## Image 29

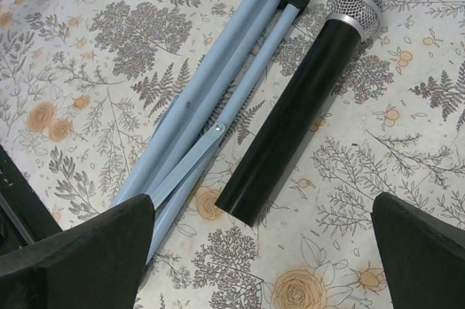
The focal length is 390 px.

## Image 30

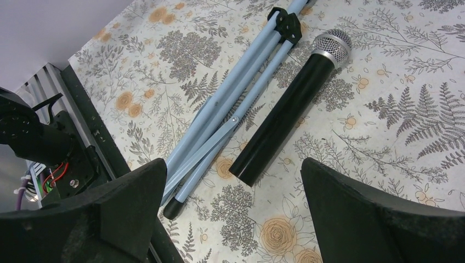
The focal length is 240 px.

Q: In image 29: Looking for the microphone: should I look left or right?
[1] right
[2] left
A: 1
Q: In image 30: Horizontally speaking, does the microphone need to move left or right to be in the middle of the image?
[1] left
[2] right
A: 1
